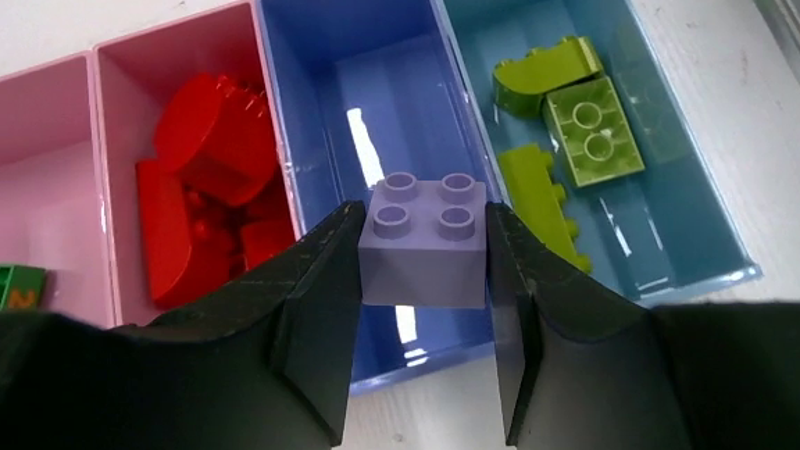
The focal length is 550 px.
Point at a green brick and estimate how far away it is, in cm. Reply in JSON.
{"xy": [584, 113], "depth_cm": 25.9}
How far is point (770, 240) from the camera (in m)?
0.25
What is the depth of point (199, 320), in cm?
7.2
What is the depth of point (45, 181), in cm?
29.1
